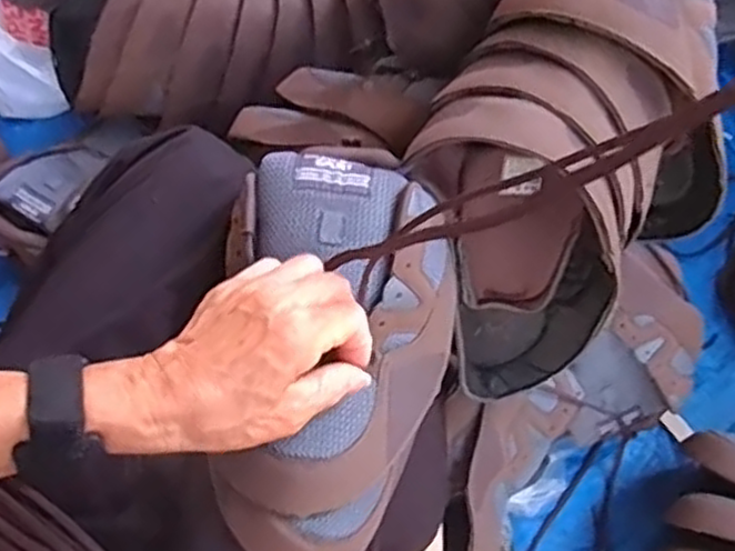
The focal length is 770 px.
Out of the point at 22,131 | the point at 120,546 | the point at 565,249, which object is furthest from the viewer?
the point at 22,131

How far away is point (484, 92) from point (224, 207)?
0.550ft

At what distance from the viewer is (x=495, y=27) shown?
1.668ft

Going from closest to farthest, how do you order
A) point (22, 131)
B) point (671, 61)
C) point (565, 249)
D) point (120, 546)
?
point (120, 546)
point (671, 61)
point (565, 249)
point (22, 131)

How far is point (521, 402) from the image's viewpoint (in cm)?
63.0

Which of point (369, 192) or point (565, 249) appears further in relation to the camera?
point (565, 249)

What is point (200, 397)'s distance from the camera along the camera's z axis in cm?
32.2

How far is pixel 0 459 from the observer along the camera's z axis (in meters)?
0.298

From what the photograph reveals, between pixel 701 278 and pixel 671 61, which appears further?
pixel 701 278

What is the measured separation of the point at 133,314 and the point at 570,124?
0.272 metres

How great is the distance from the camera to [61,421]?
0.294 metres

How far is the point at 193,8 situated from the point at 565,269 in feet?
1.367

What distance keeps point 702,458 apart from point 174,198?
511 mm

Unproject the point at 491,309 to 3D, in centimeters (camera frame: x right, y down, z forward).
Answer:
(9.0, 2.6, 56.3)

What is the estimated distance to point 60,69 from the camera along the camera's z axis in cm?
87.4

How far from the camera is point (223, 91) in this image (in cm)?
74.5

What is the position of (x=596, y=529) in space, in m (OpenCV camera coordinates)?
(0.228, 0.254, 0.751)

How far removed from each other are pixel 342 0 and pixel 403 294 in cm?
41.5

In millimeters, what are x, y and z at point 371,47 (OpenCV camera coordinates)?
(3, -200, 707)

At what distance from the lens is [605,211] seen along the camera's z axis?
1.554 ft

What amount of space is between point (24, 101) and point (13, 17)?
4.67 inches

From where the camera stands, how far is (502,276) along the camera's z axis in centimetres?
55.6
